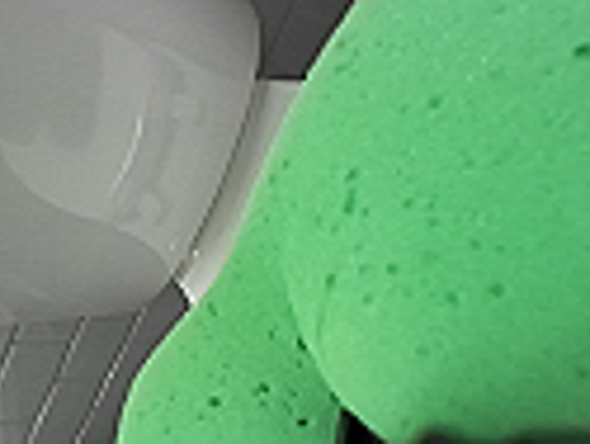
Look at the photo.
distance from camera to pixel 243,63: 33.7 cm
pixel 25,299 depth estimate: 34.4 cm
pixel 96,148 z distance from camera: 29.9 cm
